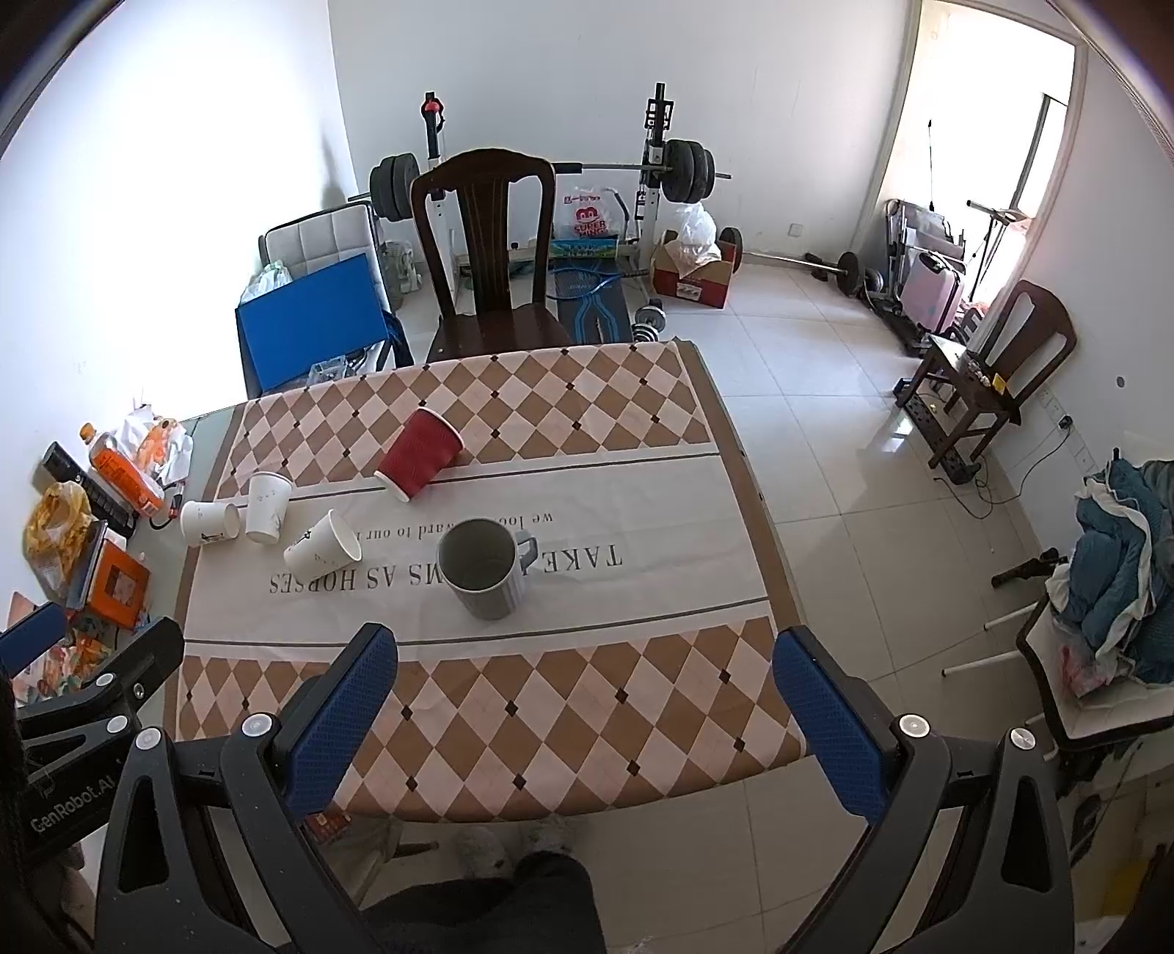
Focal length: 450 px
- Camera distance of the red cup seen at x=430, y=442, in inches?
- 22.3 in.
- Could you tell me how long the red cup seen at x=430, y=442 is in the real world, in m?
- 0.115 m or so.
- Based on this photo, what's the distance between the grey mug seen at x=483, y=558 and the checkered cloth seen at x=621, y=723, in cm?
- Roughly 24.0 cm.
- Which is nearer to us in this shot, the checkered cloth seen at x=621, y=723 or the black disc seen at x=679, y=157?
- The checkered cloth is in front.
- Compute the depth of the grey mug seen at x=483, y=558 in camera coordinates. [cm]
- That's 49.8 cm.
